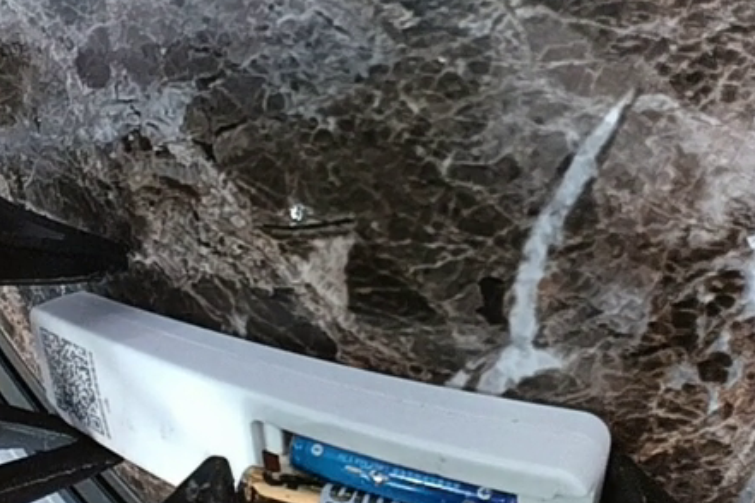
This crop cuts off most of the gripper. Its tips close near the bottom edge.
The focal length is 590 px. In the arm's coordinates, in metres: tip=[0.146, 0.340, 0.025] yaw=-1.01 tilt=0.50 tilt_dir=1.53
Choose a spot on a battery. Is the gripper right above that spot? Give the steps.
Battery: at (469, 502)
Spot straight below the gripper: (415, 488)
Offset right in the image ≈ 0.011 m
Offset up in the image ≈ 0.004 m
Image right, in the arm's axes = (cos(yaw), sin(yaw)) = (cos(-1.01), sin(-1.01)) = (0.532, -0.847)
Image up, in the arm's axes = (-sin(yaw), cos(yaw)) = (0.847, 0.532)
Move = offset right × image right + offset up × image up = 0.011 × (0.532, -0.847) + 0.004 × (0.847, 0.532) = (0.009, -0.007) m
Goal = tip + move = (0.146, 0.340) + (0.009, -0.007) = (0.155, 0.333) m
Distance to move = √(0.009² + (-0.007)²) = 0.011 m
Lined up (within 0.02 m)? 0.011 < 0.02, so yes
